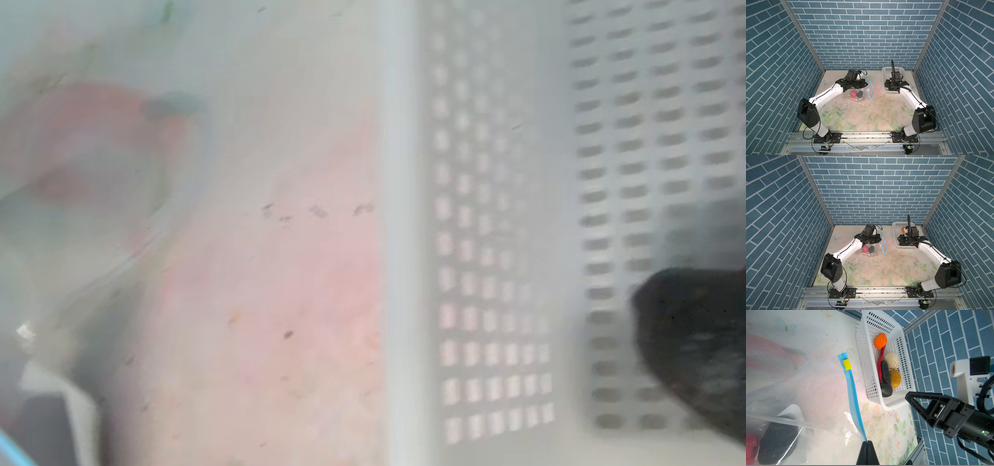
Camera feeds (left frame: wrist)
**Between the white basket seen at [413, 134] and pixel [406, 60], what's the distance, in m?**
I'd say 0.023 metres.

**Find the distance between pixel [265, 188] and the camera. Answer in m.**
Looks like 0.334 metres.

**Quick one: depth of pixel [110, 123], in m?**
It's roughly 0.389 metres from the lens.

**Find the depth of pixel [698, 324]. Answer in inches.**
7.5 inches or so.

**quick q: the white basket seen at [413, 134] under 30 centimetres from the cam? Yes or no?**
yes

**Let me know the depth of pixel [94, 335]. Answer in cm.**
Approximately 36.5 centimetres.

